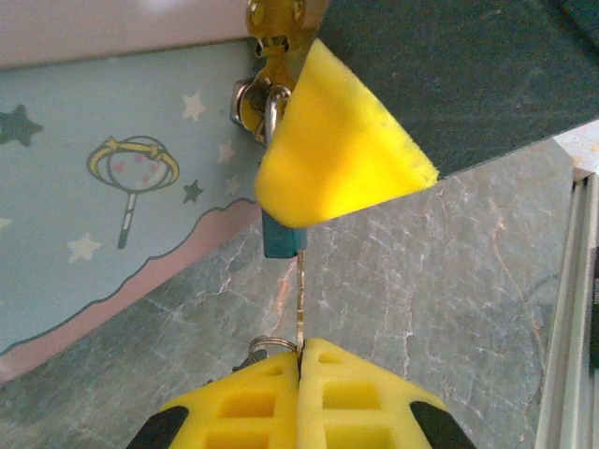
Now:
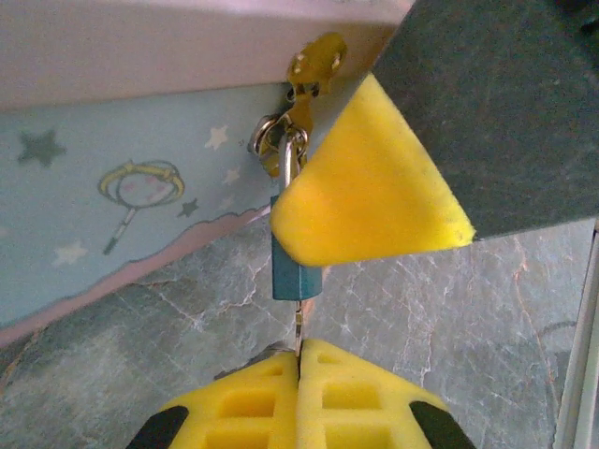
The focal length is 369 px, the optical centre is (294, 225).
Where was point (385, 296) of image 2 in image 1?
[361, 270]
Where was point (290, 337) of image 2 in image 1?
[269, 318]
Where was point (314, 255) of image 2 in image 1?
moved
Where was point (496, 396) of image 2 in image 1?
[481, 350]
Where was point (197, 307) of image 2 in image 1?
[174, 300]
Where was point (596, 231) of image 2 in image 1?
[576, 184]
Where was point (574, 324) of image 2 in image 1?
[557, 274]
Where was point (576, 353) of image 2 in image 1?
[562, 300]
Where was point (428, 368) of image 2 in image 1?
[410, 331]
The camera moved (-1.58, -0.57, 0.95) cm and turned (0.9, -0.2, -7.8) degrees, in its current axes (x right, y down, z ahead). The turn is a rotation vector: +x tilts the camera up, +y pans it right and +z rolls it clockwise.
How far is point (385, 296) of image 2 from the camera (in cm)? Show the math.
In image 1: (361, 270)
Lens distortion: small
Corrected for the turn = (361, 270) rotated by (-0.9, 0.2, 7.8) degrees = (355, 285)
Parallax in x = 355 - 385 = -30 px
Pixels from centre = 355 - 294 = 61 px
Depth = (focal length × move right - pixels from centre × move ahead) / parallax = (369 × (-1.58) - 61 × 0.95) / (-30) = (-583.02 - 57.95) / (-30) = -640.97 / (-30) = 21.4 cm
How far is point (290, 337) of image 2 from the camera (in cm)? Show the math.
In image 1: (269, 318)
Lens distortion: small
Corrected for the turn = (269, 318) rotated by (-0.9, 0.2, 7.8) degrees = (257, 320)
Parallax in x = 257 - 290 = -33 px
Pixels from centre = 257 - 294 = -37 px
Depth = (focal length × move right - pixels from centre × move ahead) / parallax = (369 × (-1.58) - (-37) × 0.95) / (-33) = (-583.02 - (-35.15)) / (-33) = -547.87 / (-33) = 16.6 cm
